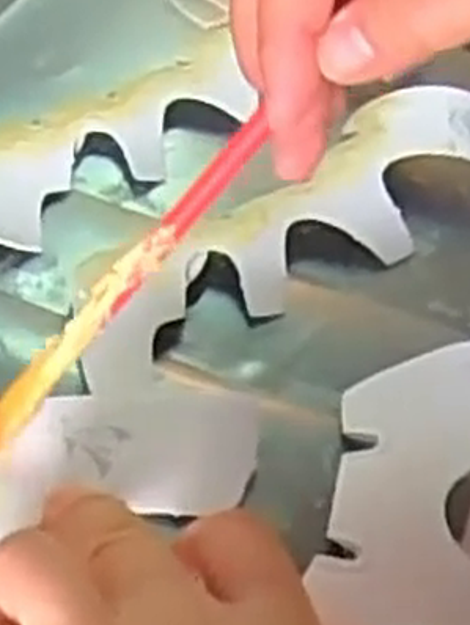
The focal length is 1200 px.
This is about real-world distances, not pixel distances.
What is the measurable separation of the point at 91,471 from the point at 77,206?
0.11 metres

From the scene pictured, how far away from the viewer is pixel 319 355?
383 mm

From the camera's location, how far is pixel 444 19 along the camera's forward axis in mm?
254

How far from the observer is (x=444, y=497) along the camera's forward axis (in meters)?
0.34

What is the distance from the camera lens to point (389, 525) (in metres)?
0.33

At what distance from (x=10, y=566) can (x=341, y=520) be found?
0.10 meters

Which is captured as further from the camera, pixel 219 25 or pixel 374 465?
pixel 219 25

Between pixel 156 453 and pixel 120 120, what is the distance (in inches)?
5.71

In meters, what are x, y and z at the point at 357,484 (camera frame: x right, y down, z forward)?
(0.033, 0.046, 0.337)

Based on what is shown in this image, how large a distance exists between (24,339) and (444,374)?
0.13 meters

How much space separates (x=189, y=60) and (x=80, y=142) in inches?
2.58

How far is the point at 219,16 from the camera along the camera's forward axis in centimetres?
50.6

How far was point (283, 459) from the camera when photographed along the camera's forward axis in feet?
1.15

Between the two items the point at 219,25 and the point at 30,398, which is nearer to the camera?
the point at 30,398

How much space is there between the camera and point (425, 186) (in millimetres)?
437

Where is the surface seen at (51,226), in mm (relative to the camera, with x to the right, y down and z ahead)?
(-62, -29, 405)

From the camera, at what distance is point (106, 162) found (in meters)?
0.42

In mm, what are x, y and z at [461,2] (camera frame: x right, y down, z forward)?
(48, -66, 252)

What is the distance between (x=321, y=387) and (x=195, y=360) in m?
0.04

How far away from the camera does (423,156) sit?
434 mm
